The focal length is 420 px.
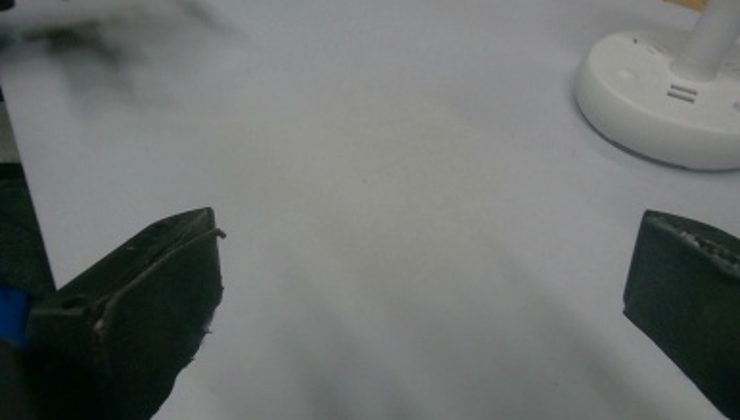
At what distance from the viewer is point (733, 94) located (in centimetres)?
22.2

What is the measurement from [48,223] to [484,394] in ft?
0.727

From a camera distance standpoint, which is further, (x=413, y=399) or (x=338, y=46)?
(x=338, y=46)

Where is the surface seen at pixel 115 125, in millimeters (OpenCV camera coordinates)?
(-162, -54, 266)

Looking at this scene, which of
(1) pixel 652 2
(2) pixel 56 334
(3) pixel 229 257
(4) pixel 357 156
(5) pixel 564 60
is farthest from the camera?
(1) pixel 652 2

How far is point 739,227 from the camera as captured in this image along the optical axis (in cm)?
19.9

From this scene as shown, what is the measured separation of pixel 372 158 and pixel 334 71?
9.8 cm

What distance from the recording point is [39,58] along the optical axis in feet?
1.059

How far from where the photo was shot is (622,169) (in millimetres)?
227

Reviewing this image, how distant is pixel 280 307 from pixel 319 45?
0.230 meters

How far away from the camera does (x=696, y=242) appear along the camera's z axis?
7.1 cm

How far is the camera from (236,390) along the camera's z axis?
0.157 metres

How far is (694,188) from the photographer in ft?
0.710

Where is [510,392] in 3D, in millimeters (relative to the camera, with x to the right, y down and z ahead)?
(52, 67, 153)

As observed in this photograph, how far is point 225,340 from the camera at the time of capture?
0.170 meters

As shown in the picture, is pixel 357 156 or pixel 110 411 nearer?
pixel 110 411

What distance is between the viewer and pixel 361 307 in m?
0.177

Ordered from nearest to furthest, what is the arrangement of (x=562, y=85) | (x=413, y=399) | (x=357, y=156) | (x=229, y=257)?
1. (x=413, y=399)
2. (x=229, y=257)
3. (x=357, y=156)
4. (x=562, y=85)

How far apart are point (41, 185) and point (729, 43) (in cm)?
38.1

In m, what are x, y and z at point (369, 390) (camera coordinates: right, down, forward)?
(0.000, 0.066, 0.155)

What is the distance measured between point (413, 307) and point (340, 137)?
120mm

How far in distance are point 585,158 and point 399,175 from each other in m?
0.108

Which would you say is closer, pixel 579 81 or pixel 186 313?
pixel 186 313
